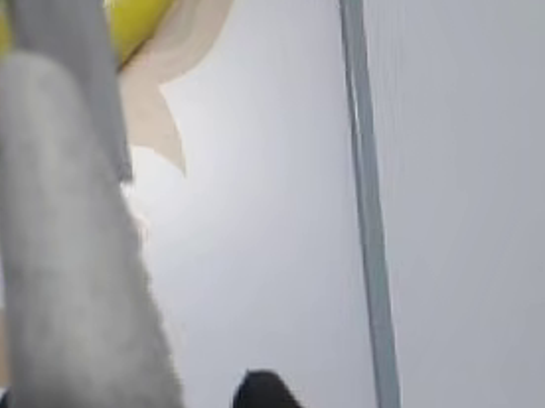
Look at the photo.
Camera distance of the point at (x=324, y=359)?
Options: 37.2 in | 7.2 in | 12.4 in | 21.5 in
12.4 in
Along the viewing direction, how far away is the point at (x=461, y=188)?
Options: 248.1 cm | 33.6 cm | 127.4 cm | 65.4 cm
33.6 cm
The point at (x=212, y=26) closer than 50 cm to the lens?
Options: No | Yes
Yes
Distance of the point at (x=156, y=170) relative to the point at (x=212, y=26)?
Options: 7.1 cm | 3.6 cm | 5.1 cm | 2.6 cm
5.1 cm
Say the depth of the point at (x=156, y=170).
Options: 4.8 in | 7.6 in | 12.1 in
12.1 in
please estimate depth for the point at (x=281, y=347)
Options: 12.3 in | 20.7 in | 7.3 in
12.3 in
